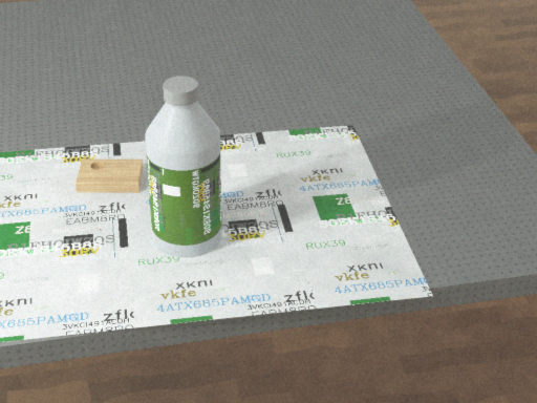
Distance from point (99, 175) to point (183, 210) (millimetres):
157
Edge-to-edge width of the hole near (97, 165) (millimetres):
15
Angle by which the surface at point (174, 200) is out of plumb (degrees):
0
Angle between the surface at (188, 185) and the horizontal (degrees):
90
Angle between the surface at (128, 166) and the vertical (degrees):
90
